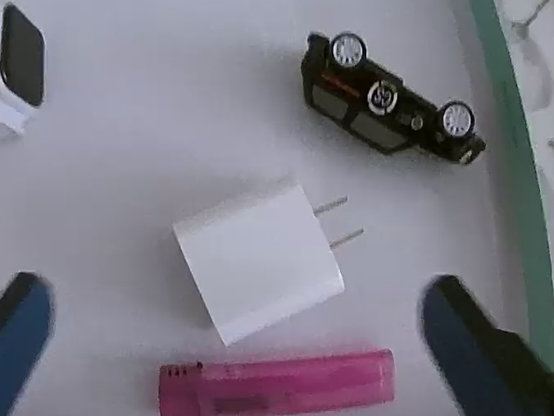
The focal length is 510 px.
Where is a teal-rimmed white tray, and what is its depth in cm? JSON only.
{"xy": [494, 52], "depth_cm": 18.1}
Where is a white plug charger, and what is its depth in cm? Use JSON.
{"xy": [261, 269], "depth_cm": 14.9}
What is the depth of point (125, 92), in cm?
19.8
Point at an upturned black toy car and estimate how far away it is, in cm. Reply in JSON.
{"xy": [392, 101], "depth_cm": 16.4}
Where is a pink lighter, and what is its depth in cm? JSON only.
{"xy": [277, 384], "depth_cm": 15.3}
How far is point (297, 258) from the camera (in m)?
0.150
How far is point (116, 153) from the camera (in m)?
0.190
